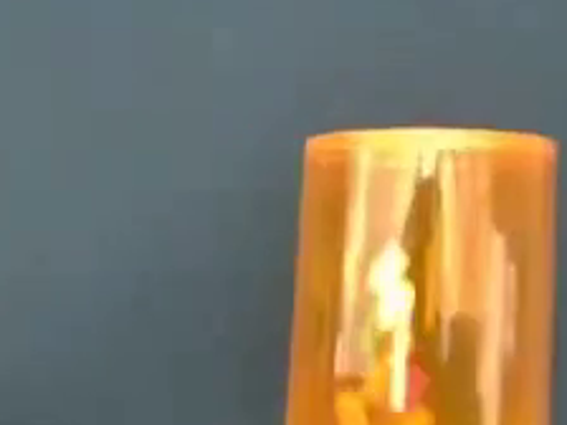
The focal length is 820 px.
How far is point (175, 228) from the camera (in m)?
0.151
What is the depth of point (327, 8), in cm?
14.2
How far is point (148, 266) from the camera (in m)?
0.153
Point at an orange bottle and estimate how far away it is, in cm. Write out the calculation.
Location: (421, 360)
Edge pixels: (289, 366), (553, 366)
Span in the image = 553 − 289 = 264 px
Actual span ≈ 3.6 cm
Distance from the camera = focal length × actual span / span in the image = 820 × 3.6 / 264 = 11.2 cm
